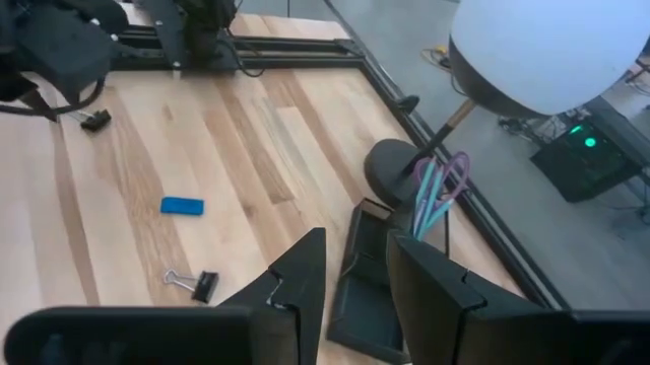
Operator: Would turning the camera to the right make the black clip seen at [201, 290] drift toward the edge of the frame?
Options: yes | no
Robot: yes
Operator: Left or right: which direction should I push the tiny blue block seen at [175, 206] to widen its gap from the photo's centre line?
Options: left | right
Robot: left
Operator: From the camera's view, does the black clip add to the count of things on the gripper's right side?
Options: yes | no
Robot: no
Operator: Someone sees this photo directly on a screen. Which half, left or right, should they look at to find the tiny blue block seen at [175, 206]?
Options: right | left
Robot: left
